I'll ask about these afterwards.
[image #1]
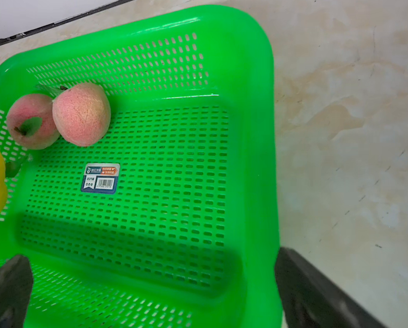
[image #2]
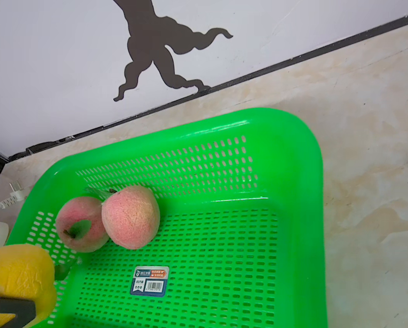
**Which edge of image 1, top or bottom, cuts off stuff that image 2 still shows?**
top

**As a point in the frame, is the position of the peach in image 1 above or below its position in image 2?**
above

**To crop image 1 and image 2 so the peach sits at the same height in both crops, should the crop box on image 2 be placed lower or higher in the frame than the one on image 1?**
lower

